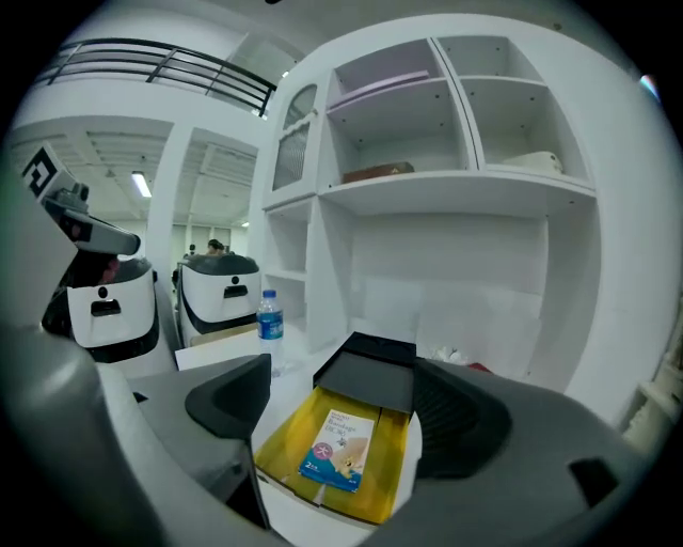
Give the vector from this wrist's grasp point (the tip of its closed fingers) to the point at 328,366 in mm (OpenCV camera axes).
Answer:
(-27, 166, 241)

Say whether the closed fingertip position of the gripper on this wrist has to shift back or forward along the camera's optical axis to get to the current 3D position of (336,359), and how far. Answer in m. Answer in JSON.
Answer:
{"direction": "forward", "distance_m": 0.279}

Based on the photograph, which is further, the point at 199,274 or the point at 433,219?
the point at 199,274

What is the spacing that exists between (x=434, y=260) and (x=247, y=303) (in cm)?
114.6

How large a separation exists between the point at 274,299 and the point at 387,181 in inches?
15.07

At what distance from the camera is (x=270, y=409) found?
0.854 ft

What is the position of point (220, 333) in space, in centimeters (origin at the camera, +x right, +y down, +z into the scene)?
(-62.5, 30.7, 68.0)

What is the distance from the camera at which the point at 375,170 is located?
1.332ft

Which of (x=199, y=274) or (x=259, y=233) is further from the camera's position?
(x=259, y=233)

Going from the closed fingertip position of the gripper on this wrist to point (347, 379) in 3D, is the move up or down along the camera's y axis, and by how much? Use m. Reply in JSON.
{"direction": "down", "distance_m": 0.178}

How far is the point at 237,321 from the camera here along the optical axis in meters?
0.95

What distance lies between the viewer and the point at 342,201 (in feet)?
1.62

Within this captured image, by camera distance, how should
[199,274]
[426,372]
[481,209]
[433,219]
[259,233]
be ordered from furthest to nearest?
[259,233] > [199,274] > [433,219] > [481,209] > [426,372]

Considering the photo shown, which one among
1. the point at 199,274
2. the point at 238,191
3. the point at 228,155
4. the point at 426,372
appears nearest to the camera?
the point at 426,372

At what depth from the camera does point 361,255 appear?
0.71m

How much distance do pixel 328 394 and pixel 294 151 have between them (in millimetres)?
759

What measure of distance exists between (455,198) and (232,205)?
4.36 meters

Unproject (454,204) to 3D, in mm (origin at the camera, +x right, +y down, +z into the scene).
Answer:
(329, -204, 396)

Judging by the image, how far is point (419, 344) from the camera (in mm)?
503

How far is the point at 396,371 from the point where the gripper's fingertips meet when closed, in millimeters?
331

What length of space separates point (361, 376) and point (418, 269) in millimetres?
423

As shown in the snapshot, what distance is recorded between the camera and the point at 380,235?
648mm

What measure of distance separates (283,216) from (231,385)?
2.257 ft

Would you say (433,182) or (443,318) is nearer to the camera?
(433,182)

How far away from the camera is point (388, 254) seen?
0.64 metres

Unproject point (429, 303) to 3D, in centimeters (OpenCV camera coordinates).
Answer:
(32.3, 11.1, 54.8)

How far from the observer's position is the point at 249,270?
3.408 feet
